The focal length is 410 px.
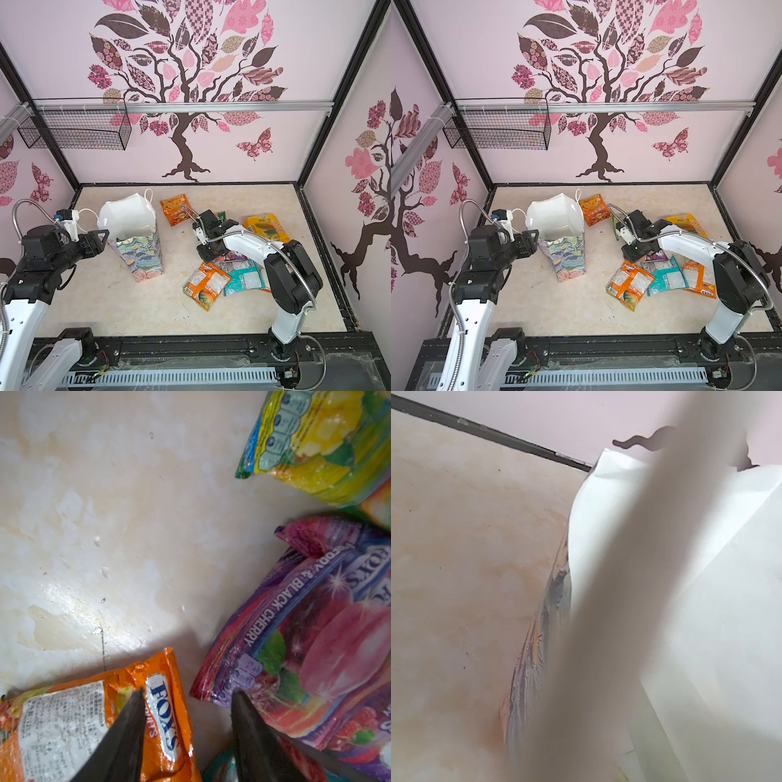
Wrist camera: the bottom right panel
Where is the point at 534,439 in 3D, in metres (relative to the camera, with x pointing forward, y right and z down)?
(0.595, -0.065, -0.182)

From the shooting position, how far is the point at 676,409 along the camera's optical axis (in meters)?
0.573

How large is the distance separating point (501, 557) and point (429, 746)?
196mm

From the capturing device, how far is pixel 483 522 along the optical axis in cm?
47.4

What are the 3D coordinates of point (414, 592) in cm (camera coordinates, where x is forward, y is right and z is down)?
(39.9, -15.5, 0.8)

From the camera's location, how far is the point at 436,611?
39.6 cm

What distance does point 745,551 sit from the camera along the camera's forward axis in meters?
0.238

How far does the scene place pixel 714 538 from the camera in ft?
0.794

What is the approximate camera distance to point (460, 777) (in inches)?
12.67

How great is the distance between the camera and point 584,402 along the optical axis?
56.3 cm

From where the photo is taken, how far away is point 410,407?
547 mm

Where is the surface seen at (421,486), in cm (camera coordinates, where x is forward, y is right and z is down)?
(47.1, -17.0, -9.4)

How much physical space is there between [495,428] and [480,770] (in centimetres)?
41.8

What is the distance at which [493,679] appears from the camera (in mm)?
375
